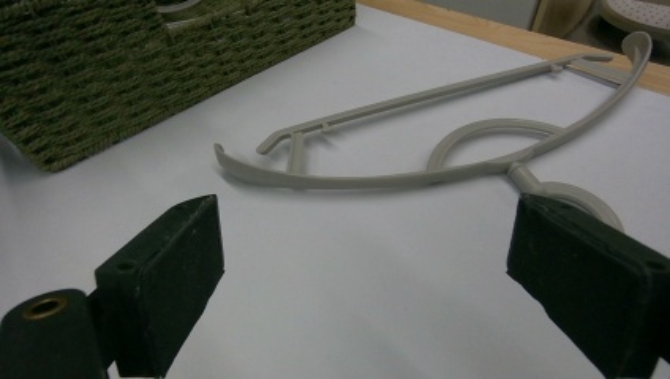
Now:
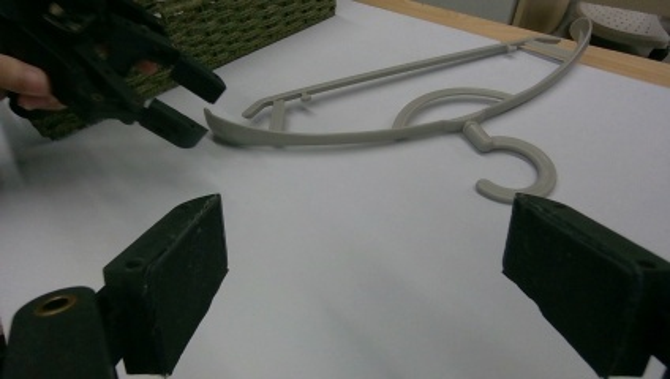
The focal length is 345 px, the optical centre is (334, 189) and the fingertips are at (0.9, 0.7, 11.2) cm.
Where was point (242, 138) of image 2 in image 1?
[257, 178]
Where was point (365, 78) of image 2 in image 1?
[393, 105]
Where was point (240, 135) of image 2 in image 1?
[255, 175]
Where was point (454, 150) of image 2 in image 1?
[498, 197]
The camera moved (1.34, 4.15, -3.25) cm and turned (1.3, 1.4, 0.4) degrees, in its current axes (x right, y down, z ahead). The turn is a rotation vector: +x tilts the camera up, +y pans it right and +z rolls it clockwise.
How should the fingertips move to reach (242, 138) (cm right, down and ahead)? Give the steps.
In image 1: (257, 178)
Lens distortion: small
Corrected for the turn = (257, 178) rotated by (-1.3, -1.4, -0.4) degrees = (248, 186)
Parallax in y = 186 - 138 = 48 px
Pixels from centre = 186 - 189 = -3 px
Depth = (focal length · move down - pixels from centre · move ahead) / parallax = (345 · 4.15 - (-3) · (-3.25)) / 48 = (1431.75 - 9.75) / 48 = 1422 / 48 = 29.6 cm
Right of the camera = (x - centre x) · depth / focal length = (242 - 334) · 29.6 / 345 = -7.9 cm
Down from the camera = (y - centre y) · depth / focal length = (138 - 189) · 29.6 / 345 = -4.4 cm
From the fingertips = (right, down, depth) - fingertips = (-7.9, -4.4, 29.6) - (0.9, 0.7, 11.2) = (-8.8, -5.1, 18.4) cm
If I closed now, would that point be between the fingertips? no
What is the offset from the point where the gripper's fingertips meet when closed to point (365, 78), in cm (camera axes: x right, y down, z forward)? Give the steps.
In image 1: (393, 105)
Lens distortion: small
Corrected for the turn = (393, 105) rotated by (-1.3, -1.4, -0.4) degrees = (384, 113)
Parallax in y = 113 - 78 = 35 px
Pixels from centre = 113 - 189 = -76 px
Depth = (focal length · move down - pixels from centre · move ahead) / parallax = (345 · 4.15 - (-76) · (-3.25)) / 35 = (1431.75 - 247) / 35 = 1184.75 / 35 = 33.9 cm
Right of the camera = (x - centre x) · depth / focal length = (365 - 334) · 33.9 / 345 = 3.0 cm
Down from the camera = (y - centre y) · depth / focal length = (78 - 189) · 33.9 / 345 = -10.9 cm
From the fingertips = (right, down, depth) - fingertips = (3.0, -10.9, 33.9) - (0.9, 0.7, 11.2) = (2.1, -11.6, 22.7) cm
If I closed now, would that point be between the fingertips? no
